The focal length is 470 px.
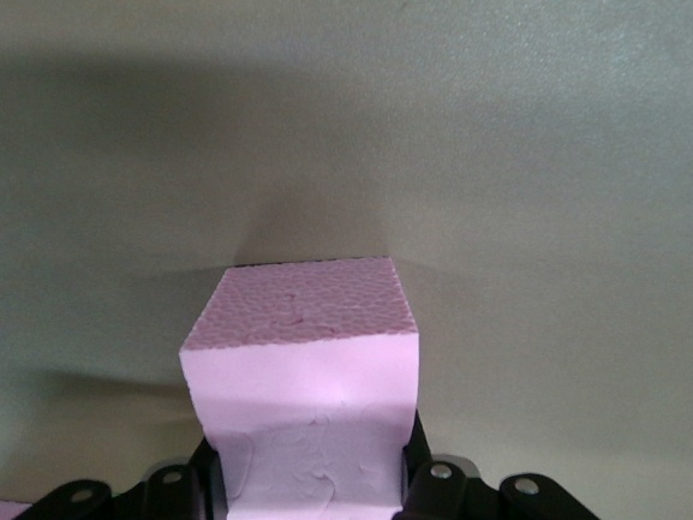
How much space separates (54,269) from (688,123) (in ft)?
0.743

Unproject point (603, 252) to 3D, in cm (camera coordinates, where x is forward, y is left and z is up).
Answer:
(16.8, -9.4, 0.3)

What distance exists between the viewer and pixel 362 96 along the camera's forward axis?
14.8 cm

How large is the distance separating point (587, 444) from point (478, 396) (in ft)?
0.189

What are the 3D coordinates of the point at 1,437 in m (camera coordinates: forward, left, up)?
(0.201, 0.150, -0.077)

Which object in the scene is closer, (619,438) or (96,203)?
(96,203)

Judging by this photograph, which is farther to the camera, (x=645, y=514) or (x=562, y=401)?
(x=645, y=514)

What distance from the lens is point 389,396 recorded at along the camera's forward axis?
0.402ft

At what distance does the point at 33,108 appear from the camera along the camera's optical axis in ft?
0.489

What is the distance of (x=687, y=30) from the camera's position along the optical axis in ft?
0.461

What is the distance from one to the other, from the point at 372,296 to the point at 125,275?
3.76 inches

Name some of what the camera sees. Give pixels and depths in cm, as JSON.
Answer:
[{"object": "pink foam cube", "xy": [303, 377], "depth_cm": 11.9}]

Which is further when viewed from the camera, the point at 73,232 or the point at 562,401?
the point at 562,401

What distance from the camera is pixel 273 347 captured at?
11.5 cm

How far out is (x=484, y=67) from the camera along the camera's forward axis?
145 mm

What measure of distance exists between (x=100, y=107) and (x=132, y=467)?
6.10 inches

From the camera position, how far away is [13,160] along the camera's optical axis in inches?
6.12

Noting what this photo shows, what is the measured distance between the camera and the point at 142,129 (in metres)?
0.152
